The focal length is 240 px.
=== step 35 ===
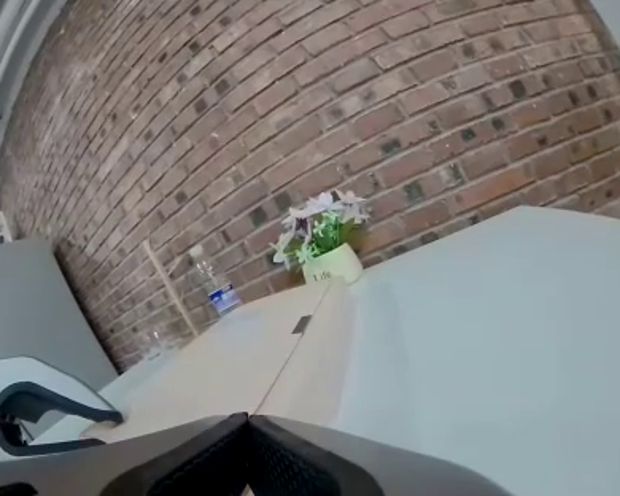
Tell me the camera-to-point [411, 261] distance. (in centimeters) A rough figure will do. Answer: 49
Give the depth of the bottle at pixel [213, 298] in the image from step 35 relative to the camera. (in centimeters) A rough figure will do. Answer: 50
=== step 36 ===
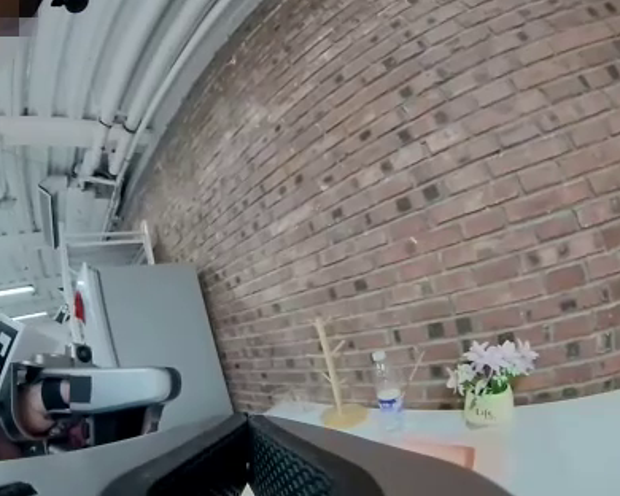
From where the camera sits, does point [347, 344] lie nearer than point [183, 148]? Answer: Yes.
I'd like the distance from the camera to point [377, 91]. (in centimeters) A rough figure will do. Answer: 72
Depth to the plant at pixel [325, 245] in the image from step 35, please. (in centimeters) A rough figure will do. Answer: 50
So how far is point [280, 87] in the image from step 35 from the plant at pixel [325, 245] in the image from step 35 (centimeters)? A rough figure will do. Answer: 40
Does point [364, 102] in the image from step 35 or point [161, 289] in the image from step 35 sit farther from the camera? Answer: point [161, 289] in the image from step 35
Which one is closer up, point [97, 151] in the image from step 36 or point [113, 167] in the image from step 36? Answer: point [97, 151] in the image from step 36
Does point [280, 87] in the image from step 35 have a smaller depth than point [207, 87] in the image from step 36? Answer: Yes.
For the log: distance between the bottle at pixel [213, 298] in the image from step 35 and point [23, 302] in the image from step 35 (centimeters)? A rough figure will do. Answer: 92
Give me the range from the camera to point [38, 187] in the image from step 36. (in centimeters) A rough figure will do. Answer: 126
